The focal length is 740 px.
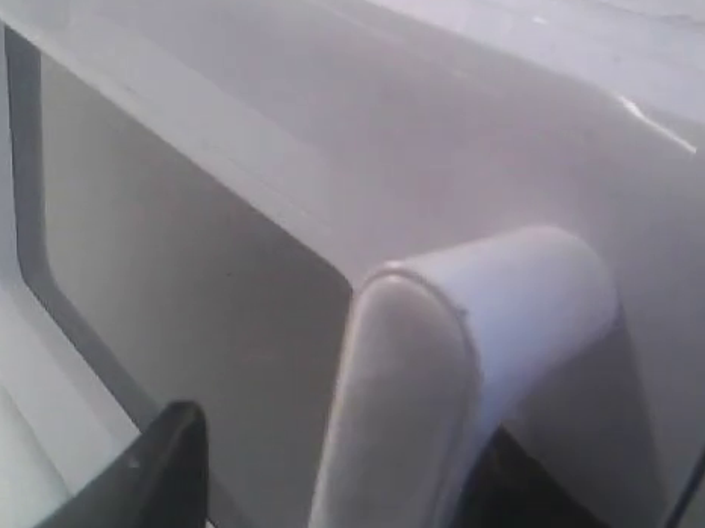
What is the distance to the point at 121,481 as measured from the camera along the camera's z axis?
0.089 m

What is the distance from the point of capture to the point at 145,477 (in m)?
0.089

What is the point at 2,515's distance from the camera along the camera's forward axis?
0.323 meters

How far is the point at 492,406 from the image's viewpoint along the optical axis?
80 millimetres

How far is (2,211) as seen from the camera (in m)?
0.329

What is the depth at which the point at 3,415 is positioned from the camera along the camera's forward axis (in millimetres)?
371

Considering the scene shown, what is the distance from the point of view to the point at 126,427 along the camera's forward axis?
266 millimetres

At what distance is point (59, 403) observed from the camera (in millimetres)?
295
